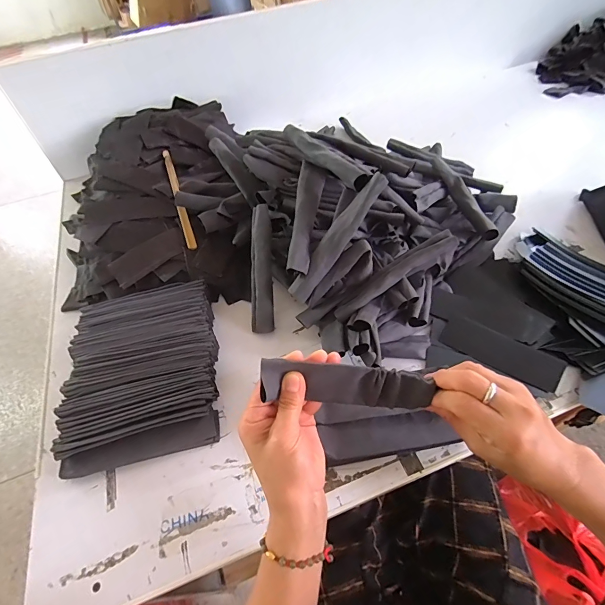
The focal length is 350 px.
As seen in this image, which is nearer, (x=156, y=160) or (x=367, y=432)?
(x=367, y=432)

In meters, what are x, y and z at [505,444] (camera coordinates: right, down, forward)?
(0.158, 0.111, 0.274)

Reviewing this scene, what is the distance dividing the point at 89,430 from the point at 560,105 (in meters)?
1.248

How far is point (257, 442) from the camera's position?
0.311 meters

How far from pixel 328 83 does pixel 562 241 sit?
0.655 m

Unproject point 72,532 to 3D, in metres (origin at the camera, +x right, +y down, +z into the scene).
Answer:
(-0.260, 0.261, 0.399)

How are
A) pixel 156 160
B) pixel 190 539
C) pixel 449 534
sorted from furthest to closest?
1. pixel 156 160
2. pixel 449 534
3. pixel 190 539

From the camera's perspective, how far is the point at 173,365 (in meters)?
0.467

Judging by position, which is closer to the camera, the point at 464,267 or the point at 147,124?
the point at 464,267

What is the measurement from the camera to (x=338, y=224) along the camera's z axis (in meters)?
0.448

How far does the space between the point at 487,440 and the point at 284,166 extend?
0.438 metres

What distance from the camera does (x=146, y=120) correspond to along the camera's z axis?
73.3 centimetres

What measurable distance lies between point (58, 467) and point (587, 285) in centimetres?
75.4

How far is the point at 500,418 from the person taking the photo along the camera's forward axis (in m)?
0.277

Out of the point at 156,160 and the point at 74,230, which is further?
the point at 156,160

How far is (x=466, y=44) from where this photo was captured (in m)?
0.941

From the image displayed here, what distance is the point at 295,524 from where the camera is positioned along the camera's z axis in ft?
0.973

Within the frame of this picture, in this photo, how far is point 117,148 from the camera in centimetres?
68.9

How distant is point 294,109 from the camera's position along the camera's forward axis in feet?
2.969

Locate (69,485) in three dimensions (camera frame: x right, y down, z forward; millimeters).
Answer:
(-282, 222, 426)

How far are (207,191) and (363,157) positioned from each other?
0.896ft

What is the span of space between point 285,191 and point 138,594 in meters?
0.520

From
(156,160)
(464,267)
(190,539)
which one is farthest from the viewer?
(156,160)
